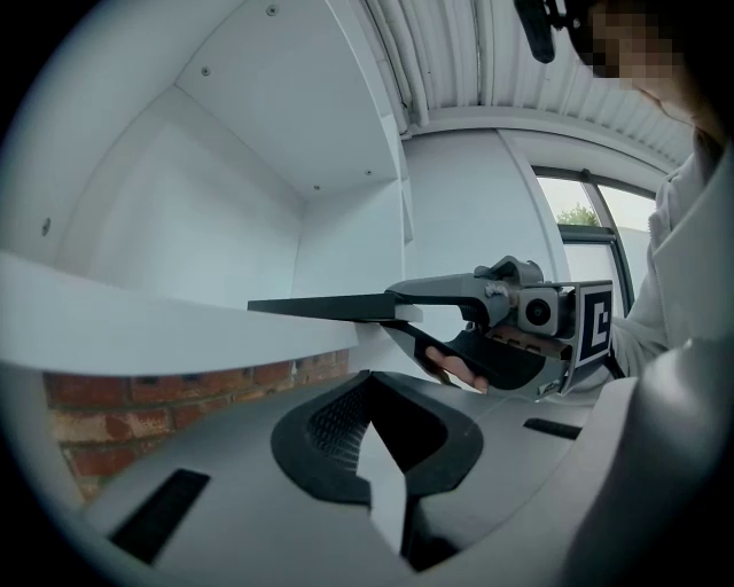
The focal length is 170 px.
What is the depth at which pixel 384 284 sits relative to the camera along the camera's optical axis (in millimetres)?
310

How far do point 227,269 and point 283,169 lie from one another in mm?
247

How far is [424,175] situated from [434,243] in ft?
1.845

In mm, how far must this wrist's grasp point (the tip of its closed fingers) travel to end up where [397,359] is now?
511

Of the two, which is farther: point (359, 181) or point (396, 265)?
point (359, 181)

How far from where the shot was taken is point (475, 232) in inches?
34.52

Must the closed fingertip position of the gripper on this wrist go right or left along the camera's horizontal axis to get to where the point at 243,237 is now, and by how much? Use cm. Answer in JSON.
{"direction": "left", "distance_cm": 23.0}

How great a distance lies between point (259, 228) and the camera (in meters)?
0.295

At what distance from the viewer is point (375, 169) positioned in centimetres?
32.4

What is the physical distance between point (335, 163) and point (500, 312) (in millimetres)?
383

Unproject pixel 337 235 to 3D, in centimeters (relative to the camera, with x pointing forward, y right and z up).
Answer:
(36.7, -6.7, 12.4)

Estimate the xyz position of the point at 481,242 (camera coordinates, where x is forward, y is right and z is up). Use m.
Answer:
(0.855, 0.632, 0.278)

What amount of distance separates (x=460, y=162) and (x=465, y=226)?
583mm

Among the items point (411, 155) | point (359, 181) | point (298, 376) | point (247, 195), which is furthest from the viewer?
point (411, 155)

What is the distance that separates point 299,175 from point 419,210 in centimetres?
88.3

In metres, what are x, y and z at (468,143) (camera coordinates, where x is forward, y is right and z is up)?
(1.015, 0.798, 1.183)

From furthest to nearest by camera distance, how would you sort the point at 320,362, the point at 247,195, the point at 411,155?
the point at 411,155 → the point at 320,362 → the point at 247,195

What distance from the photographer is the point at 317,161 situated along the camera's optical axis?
300mm

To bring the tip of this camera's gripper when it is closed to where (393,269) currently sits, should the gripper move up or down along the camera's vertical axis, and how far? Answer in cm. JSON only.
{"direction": "up", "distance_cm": 9.3}

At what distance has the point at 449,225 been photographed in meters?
0.941

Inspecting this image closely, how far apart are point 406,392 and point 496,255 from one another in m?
1.030

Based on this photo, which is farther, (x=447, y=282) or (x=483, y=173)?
(x=483, y=173)

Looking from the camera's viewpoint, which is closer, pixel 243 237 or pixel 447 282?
pixel 447 282

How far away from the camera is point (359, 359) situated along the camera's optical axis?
0.626 metres

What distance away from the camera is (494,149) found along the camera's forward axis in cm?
92.8

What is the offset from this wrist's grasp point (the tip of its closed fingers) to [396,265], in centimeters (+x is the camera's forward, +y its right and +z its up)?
(20.1, 4.3, 10.2)

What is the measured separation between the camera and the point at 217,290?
8.82 inches
